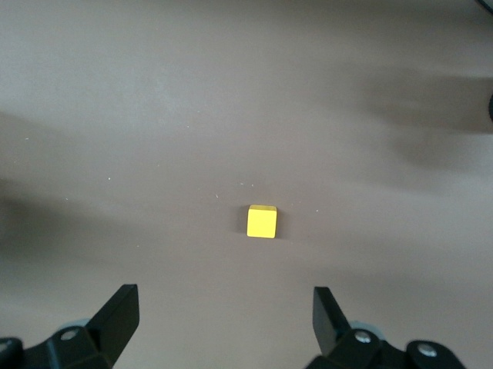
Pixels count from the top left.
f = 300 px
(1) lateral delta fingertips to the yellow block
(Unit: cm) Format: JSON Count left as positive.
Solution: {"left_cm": -3.9}
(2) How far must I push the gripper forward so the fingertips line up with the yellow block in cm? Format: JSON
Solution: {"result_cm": 35.2}
